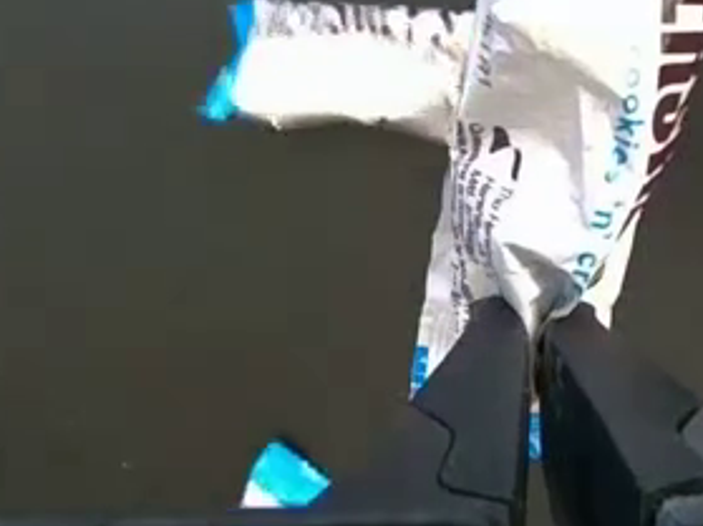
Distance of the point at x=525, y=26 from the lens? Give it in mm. 82
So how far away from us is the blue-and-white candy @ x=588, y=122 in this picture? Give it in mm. 85
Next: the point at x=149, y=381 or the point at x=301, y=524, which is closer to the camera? point at x=301, y=524
